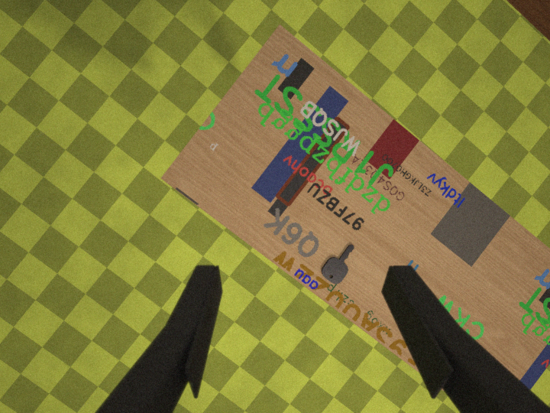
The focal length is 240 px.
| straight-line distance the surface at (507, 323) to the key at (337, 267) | 213 mm |
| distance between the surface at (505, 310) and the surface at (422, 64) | 293 mm |
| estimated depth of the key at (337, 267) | 262 mm |
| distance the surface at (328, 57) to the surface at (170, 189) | 218 mm |
